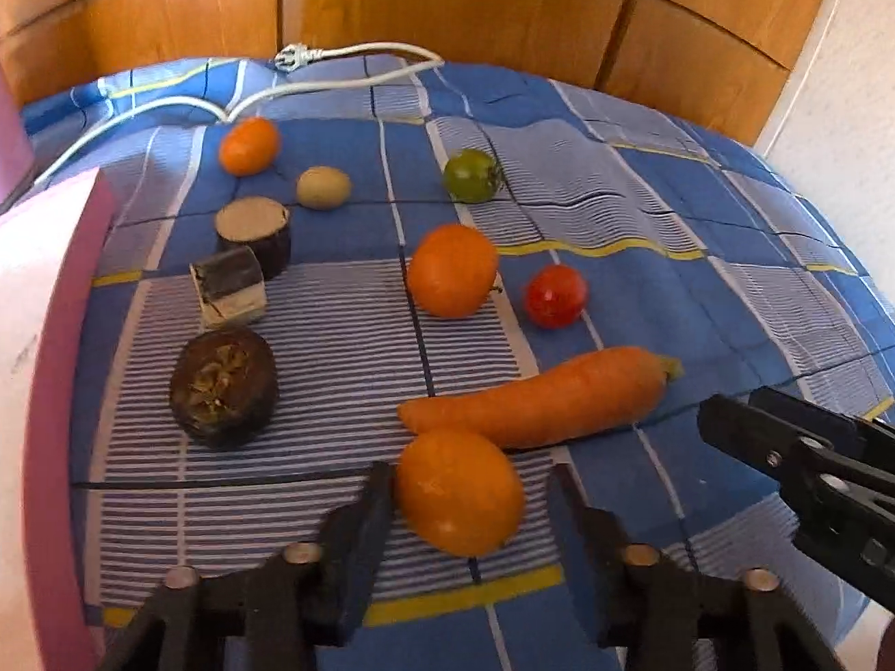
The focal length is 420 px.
**Question:** What's the actual width across the orange at x=459, y=489? Reply in plain English.
**Answer:** The span of the orange at x=459, y=489 from edge to edge is 38 mm.

**Question:** Camera distance of the orange at x=459, y=489? Reply in plain English.
**Answer:** The z-distance from the camera to the orange at x=459, y=489 is 107 mm.

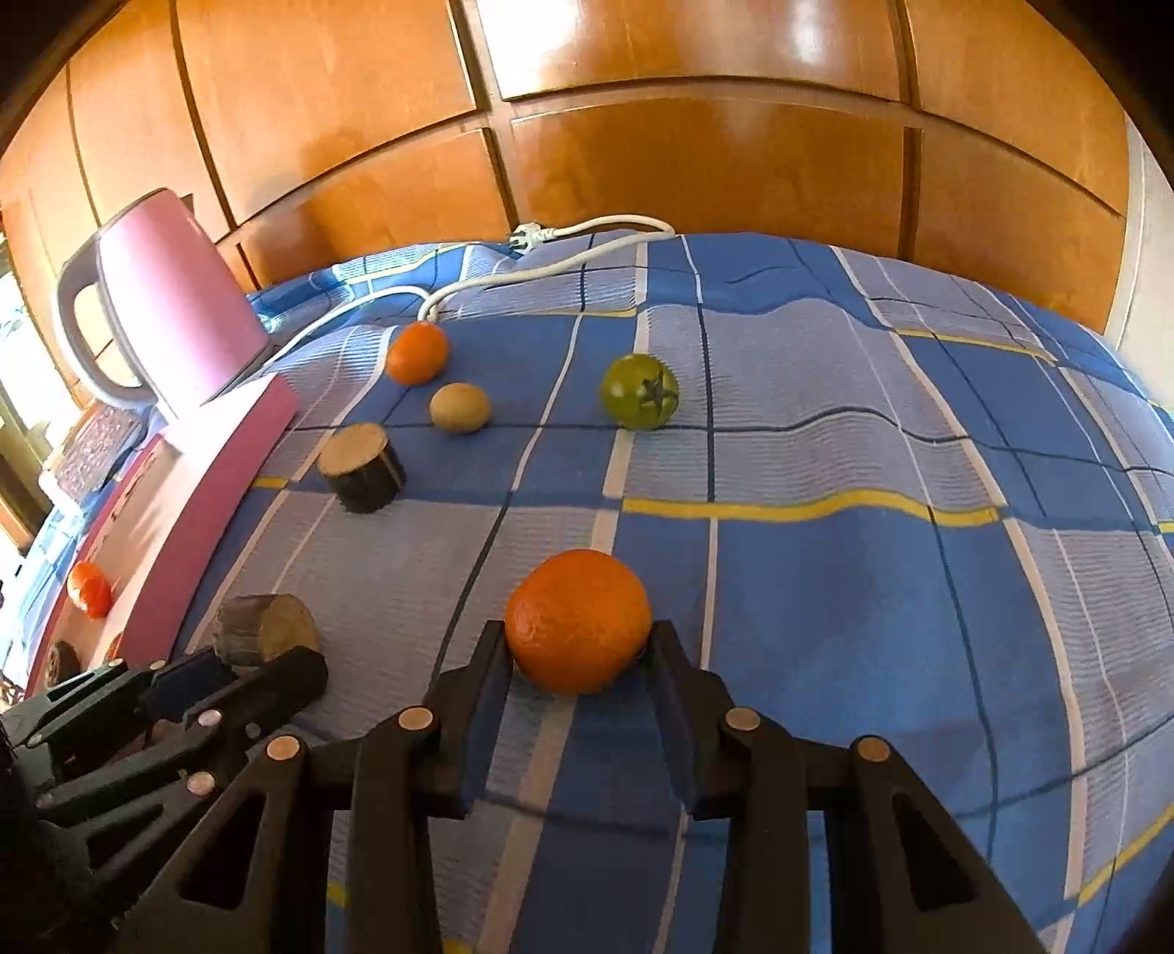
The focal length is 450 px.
**Question:** What's the actual width across the green tomato at x=637, y=389? Reply in plain English.
**Answer:** The span of the green tomato at x=637, y=389 from edge to edge is 33 mm.

**Question:** Camera distance of the yellowish fruit at x=458, y=409? Reply in plain English.
**Answer:** The z-distance from the camera to the yellowish fruit at x=458, y=409 is 203 mm.

